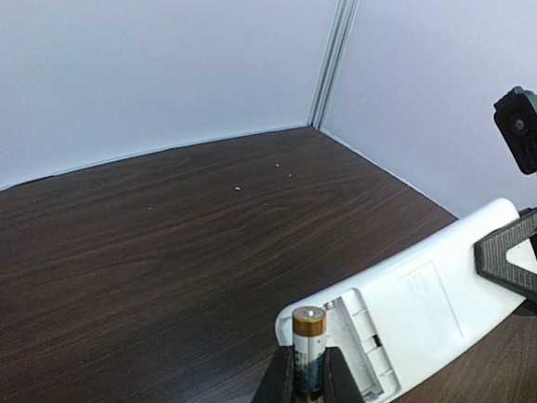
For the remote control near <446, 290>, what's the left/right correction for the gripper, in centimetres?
right by 5.7 cm
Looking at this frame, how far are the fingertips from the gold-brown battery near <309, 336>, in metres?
0.017 m
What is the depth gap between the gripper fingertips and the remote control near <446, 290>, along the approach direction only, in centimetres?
2.8 cm
